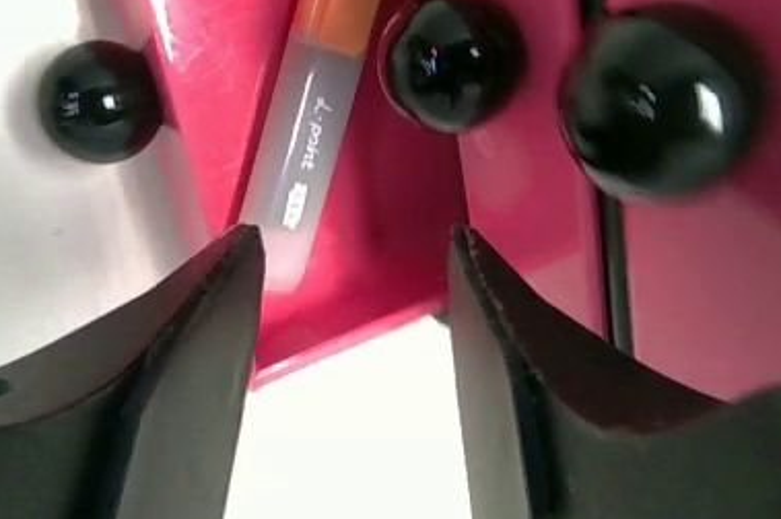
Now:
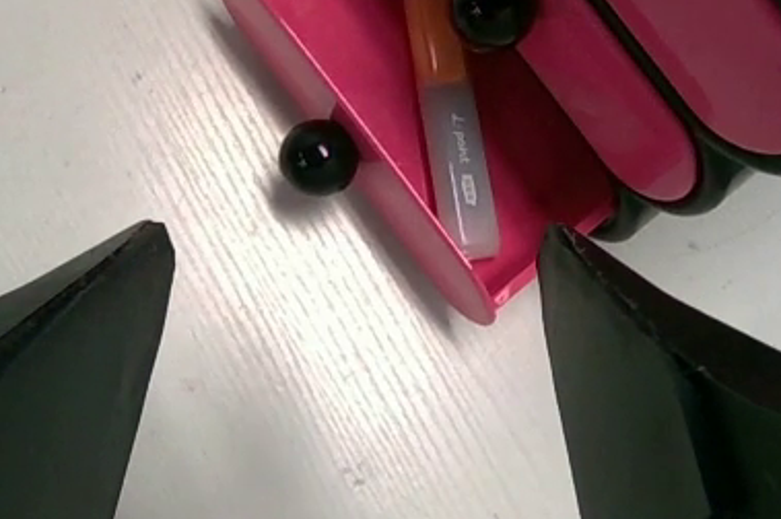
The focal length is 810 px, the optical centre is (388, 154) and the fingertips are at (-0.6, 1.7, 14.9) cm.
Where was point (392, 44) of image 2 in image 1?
out of view
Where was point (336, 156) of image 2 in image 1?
[126, 116]
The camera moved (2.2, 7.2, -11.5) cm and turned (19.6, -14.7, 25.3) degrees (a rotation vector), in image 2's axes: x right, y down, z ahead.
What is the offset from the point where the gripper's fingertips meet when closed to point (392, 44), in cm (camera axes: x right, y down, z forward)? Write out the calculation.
Same point in image 1: out of view, so can't triangulate
Depth: about 35.3 cm
Right of the camera = (x - centre x) * depth / focal length = (392 - 388) * 35.3 / 810 = 0.2 cm
Down from the camera = (y - centre y) * depth / focal length = (44 - 154) * 35.3 / 810 = -4.8 cm
Offset = (right, down, depth) - fingertips = (0.2, -4.8, 35.3) - (-0.6, 1.7, 14.9) = (0.8, -6.5, 20.4) cm
Between the fingers? no
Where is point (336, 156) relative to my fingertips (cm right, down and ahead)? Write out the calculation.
Same point in image 1: (126, 116)
Lens distortion: small
Corrected for the turn = (126, 116) rotated by (-19.6, 14.7, -25.3) degrees = (399, 462)
Parallax in y = 462 - 156 = 306 px
Pixels from centre = 462 - 154 = 308 px
Depth = (focal length * move down - pixels from centre * move ahead) / parallax = (810 * 7.2 - 308 * (-11.5)) / 306 = (5832 - (-3542)) / 306 = 9374 / 306 = 30.6 cm
Right of the camera = (x - centre x) * depth / focal length = (336 - 388) * 30.6 / 810 = -2.0 cm
Down from the camera = (y - centre y) * depth / focal length = (156 - 154) * 30.6 / 810 = 0.1 cm
Offset = (right, down, depth) - fingertips = (-2.0, 0.1, 30.6) - (-0.6, 1.7, 14.9) = (-1.4, -1.6, 15.7) cm
Between the fingers? no
